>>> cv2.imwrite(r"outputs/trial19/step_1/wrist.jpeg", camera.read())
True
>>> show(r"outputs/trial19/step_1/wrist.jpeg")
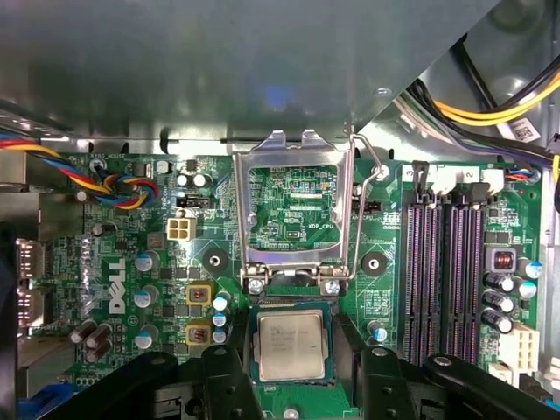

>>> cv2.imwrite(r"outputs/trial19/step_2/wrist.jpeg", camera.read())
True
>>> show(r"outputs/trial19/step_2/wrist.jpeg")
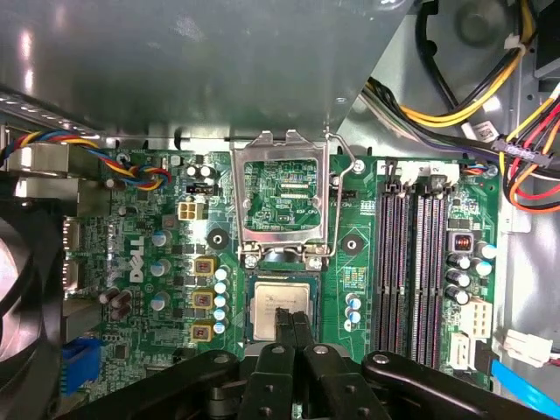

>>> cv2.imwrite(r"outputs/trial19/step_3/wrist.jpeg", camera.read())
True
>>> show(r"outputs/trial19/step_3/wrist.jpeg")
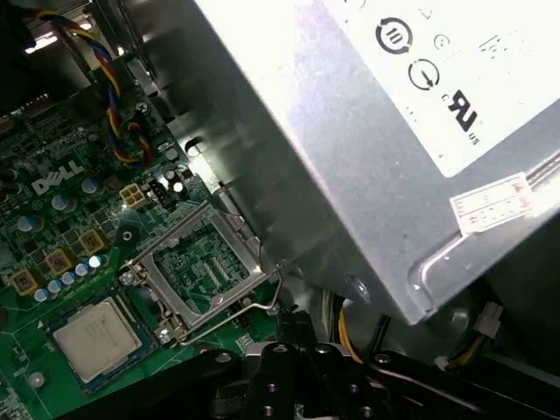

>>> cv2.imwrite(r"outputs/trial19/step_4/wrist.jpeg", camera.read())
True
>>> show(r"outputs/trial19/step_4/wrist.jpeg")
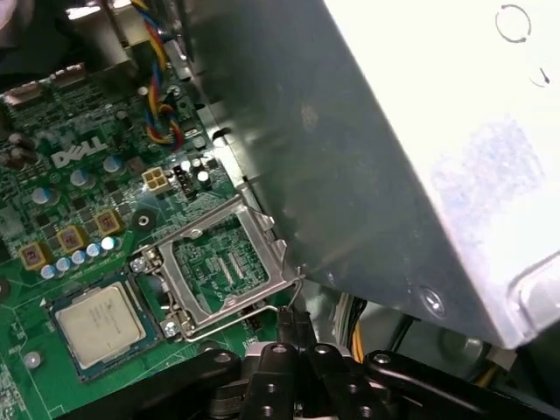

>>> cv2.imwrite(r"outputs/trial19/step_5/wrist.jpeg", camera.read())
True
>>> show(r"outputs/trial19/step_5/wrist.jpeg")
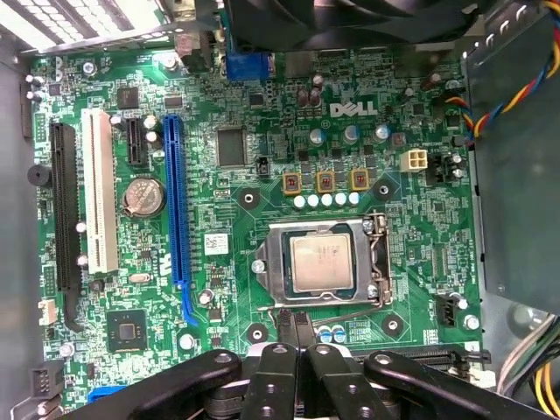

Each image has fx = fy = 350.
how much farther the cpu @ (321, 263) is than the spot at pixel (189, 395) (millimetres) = 94
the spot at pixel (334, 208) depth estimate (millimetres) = 194
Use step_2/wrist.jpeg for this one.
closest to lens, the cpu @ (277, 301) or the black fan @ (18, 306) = black fan
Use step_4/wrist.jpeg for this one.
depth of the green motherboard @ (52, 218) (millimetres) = 173
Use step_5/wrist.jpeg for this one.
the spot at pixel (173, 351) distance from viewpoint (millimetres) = 192
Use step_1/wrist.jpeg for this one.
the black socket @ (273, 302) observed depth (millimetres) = 161
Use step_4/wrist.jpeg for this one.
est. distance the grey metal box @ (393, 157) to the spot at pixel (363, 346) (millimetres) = 174
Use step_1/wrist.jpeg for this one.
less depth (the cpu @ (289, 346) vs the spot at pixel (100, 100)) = spot at pixel (100, 100)
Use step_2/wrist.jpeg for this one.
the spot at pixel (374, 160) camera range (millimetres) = 193
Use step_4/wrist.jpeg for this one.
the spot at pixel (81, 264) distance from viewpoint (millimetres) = 172
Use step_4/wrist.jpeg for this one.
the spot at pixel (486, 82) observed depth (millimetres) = 51
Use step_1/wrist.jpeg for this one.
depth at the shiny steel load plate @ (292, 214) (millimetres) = 164
